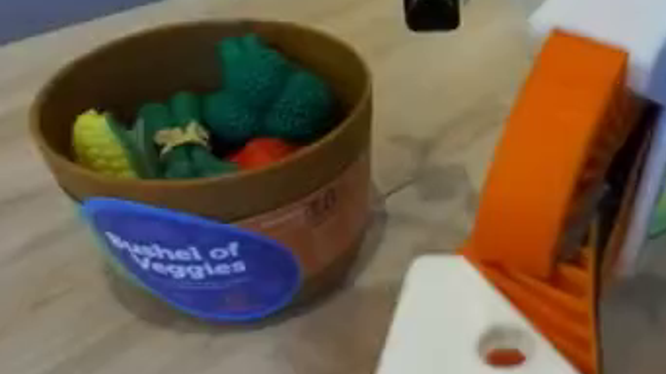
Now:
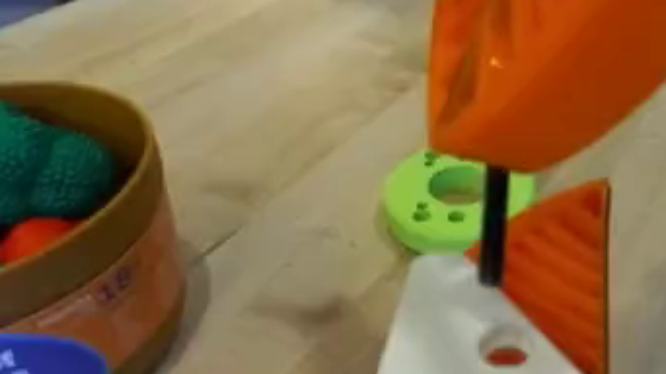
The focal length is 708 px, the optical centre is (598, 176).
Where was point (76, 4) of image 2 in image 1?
out of view
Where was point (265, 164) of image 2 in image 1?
[444, 126]
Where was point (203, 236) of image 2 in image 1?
[386, 180]
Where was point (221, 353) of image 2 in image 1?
[388, 284]
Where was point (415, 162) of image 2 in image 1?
hidden
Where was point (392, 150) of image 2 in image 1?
hidden
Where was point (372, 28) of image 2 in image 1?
hidden
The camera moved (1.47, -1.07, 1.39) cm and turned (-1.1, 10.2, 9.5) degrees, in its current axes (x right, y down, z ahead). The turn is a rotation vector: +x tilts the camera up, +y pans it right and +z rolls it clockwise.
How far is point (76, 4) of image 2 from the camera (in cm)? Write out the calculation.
In image 1: out of view, so can't triangulate
Estimated depth ≈ 58.8 cm
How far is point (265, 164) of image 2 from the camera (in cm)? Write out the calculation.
In image 1: (444, 126)
Lens distortion: small
With the camera's turn undone = (444, 126) rotated by (1.1, -10.2, -9.5) degrees = (298, 148)
Parallax in x = 298 − 265 = 33 px
Pixels from centre = 298 − 598 = -300 px
Depth = (focal length × move right − pixels from centre × move ahead) ÷ parallax = (708 × 1.47 − (-300) × 1.39) ÷ 33 = (1040.76 − (-417)) ÷ 33 = 1457.76 ÷ 33 = 44.2 cm
